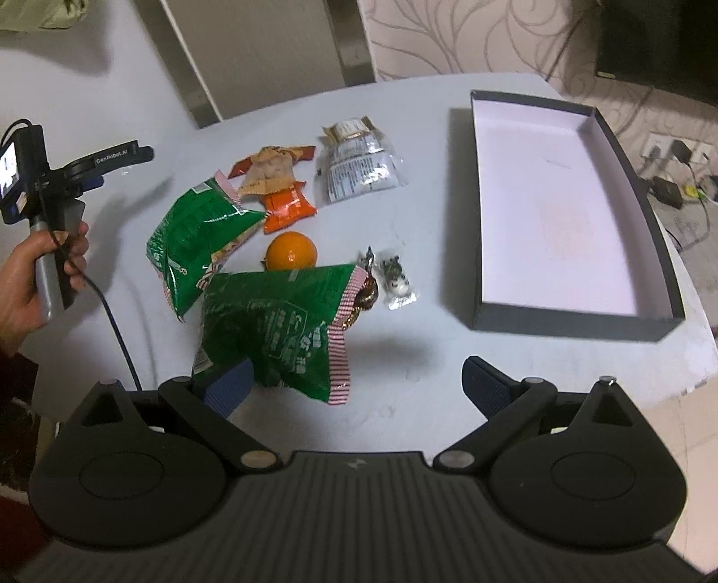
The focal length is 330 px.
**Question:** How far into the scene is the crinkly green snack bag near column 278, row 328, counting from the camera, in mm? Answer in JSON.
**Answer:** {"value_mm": 197}

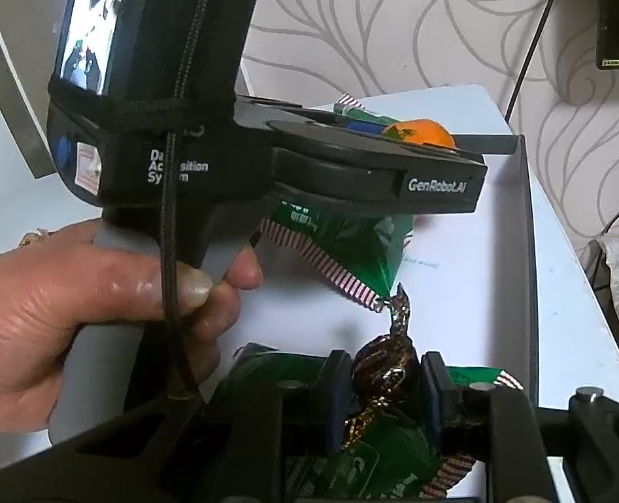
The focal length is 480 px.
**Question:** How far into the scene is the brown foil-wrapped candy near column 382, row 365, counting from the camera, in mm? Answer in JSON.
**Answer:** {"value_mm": 135}

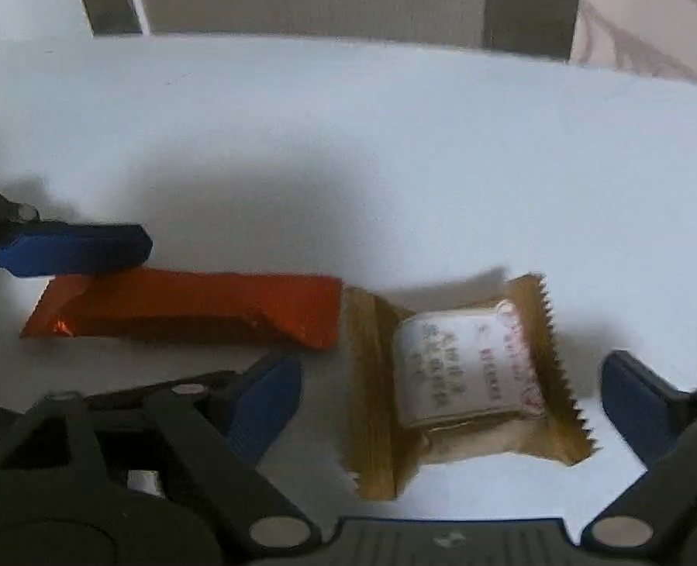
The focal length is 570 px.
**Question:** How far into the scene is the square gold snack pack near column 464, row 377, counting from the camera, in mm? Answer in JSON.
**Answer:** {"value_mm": 138}

